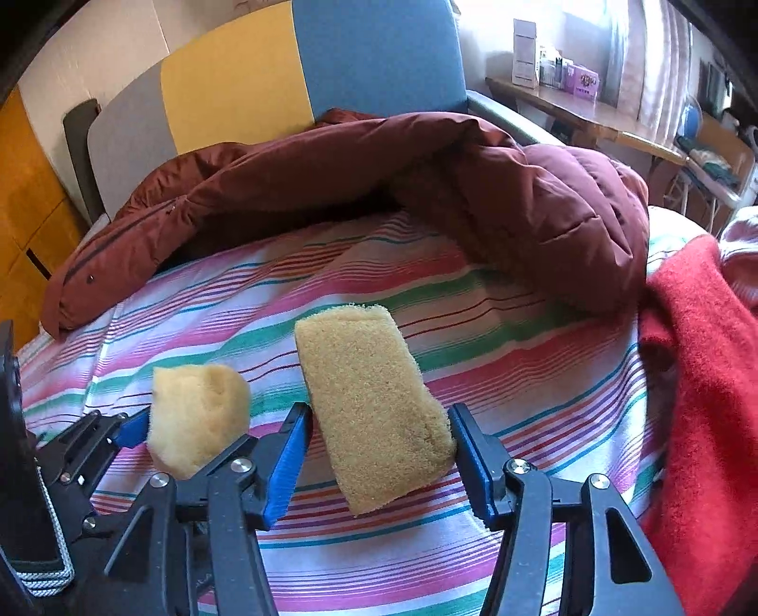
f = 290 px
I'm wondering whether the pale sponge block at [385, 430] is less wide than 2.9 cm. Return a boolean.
False
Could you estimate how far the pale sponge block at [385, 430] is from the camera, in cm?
10.2 cm.
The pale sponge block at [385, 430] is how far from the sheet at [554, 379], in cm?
10.6 cm.
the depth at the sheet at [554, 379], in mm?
143 mm.
